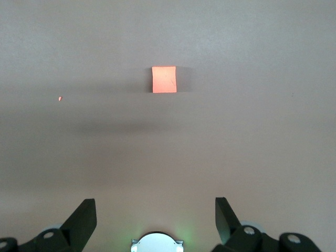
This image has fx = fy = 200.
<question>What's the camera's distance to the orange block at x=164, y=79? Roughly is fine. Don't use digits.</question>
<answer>Five hundred one millimetres.</answer>
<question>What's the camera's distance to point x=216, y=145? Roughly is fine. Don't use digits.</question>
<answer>Six hundred fifteen millimetres.</answer>
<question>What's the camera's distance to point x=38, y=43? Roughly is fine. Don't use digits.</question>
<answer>Five hundred twenty-nine millimetres.</answer>
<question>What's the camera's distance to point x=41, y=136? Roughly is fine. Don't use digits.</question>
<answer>Six hundred twelve millimetres.</answer>
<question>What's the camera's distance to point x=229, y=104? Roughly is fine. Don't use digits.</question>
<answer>Five hundred seventy-five millimetres.</answer>
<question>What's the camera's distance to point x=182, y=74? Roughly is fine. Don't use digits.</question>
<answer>Five hundred fifty-one millimetres.</answer>
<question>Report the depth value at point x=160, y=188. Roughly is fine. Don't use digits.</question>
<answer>Six hundred sixty-four millimetres.</answer>
